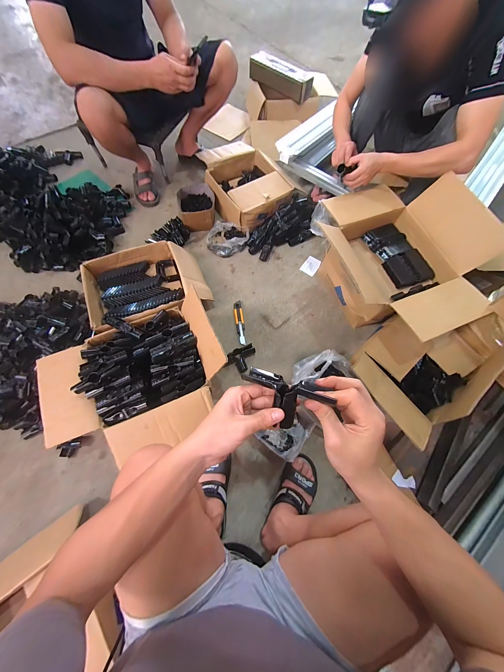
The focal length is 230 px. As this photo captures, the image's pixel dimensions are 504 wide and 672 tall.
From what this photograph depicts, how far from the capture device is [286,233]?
1.06 m

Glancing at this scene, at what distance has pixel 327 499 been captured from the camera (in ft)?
2.31

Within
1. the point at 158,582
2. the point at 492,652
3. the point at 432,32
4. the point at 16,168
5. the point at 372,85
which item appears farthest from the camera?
the point at 16,168

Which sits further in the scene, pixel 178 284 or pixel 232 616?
pixel 178 284

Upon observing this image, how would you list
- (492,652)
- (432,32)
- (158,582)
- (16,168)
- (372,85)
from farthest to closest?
(16,168)
(372,85)
(432,32)
(158,582)
(492,652)

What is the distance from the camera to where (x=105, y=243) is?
0.99 meters

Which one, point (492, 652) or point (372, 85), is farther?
point (372, 85)

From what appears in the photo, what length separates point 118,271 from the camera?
0.91 m

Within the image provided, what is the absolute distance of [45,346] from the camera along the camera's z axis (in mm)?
745

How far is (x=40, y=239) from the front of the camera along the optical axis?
95.6 centimetres

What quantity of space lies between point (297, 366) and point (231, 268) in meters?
0.52

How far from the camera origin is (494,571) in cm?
60.3

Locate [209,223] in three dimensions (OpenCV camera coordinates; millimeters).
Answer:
(-196, -519, 1075)

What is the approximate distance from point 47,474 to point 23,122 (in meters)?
1.96

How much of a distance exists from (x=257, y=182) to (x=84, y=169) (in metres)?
0.97

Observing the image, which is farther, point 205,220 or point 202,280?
point 205,220

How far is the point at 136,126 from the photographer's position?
97.5cm

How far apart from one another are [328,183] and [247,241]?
468 mm

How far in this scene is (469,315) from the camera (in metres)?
0.65

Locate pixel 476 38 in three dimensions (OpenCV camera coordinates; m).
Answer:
(0.593, -0.787, 0.615)

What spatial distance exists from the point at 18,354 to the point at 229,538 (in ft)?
2.83

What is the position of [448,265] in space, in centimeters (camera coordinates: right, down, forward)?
(63.3, -22.7, 75.3)

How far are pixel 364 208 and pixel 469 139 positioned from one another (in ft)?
0.99
